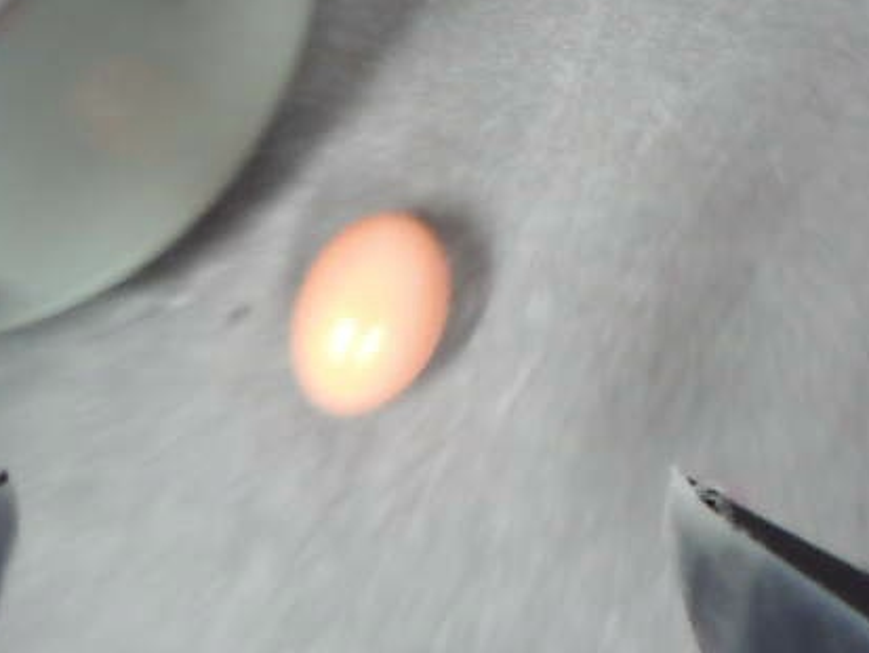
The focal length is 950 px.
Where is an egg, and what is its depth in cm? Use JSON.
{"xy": [371, 312], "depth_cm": 26.3}
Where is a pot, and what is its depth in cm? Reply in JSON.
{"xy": [91, 131], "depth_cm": 23.0}
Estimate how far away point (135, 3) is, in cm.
21.6
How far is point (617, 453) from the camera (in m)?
0.27
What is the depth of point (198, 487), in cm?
29.8
